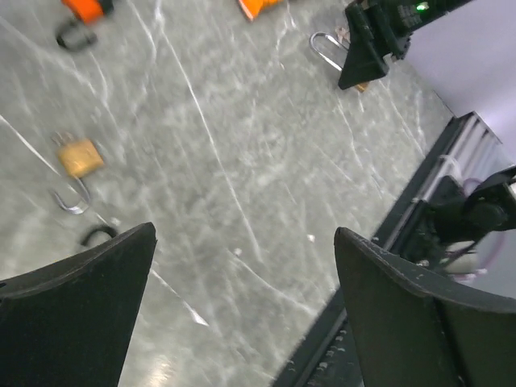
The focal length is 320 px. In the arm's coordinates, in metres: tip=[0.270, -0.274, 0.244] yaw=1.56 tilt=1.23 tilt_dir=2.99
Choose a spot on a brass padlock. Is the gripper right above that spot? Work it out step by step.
Brass padlock: at (79, 157)
Where the gripper would land: (176, 271)
Offset right in the image ~ -0.113 m
Offset up in the image ~ 0.110 m
Image right, in the arm's axes = (cos(yaw), sin(yaw)) = (cos(1.56), sin(1.56)) = (0.011, 1.000)
Image up, in the arm's axes = (-sin(yaw), cos(yaw)) = (-1.000, 0.011)
Move = offset right * image right + offset up * image up = -0.113 * (0.011, 1.000) + 0.110 * (-1.000, 0.011) = (-0.111, -0.112) m
Goal = tip + move = (0.270, -0.274) + (-0.111, -0.112) = (0.159, -0.386) m
Distance to move = sqrt((-0.111)**2 + (-0.112)**2) = 0.158 m
Lined up (within 0.02 m)? 0.158 >= 0.02, so no
